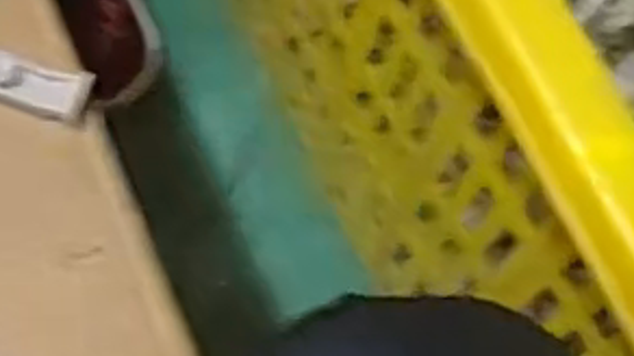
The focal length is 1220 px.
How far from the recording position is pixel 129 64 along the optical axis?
762 mm

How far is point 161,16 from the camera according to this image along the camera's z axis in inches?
32.61

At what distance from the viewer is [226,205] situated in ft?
2.497

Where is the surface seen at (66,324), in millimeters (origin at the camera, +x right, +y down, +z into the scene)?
(-84, 49, 402)

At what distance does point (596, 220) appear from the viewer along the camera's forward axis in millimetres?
363

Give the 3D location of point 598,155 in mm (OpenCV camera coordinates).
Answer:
(80, -7, 365)

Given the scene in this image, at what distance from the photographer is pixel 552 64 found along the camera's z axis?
0.374 metres

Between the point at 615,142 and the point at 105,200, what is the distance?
171mm

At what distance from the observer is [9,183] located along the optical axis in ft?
1.371

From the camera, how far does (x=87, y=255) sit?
0.414m

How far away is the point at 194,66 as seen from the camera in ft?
2.747

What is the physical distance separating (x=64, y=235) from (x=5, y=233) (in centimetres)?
2.0

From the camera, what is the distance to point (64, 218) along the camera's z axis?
0.417m

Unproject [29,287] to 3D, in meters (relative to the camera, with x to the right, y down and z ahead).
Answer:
(-0.097, 0.037, 0.404)
